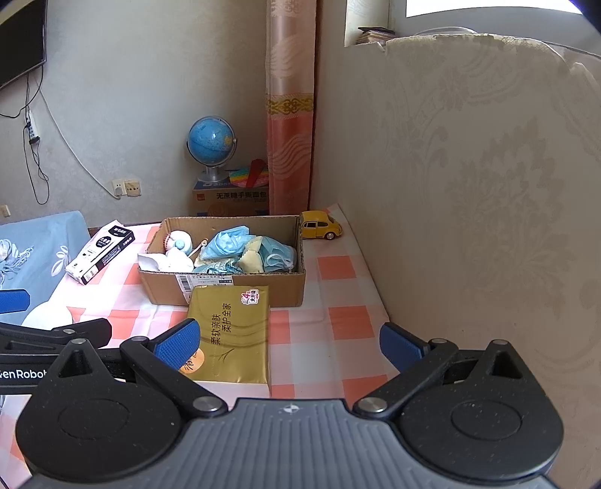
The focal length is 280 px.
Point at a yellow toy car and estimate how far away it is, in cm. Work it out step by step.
Position in the image: (318, 223)
Opposite edges: (321, 211), (321, 237)
Apparent span = 237 − 211 = 26 px
Physical span ≈ 4.9 cm
Distance from the camera = focal length × physical span / apparent span = 280 × 4.9 / 26 = 52.8 cm
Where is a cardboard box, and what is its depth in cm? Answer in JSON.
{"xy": [169, 289], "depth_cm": 35.4}
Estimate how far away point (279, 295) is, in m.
0.367
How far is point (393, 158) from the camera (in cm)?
34.7
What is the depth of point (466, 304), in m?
0.216
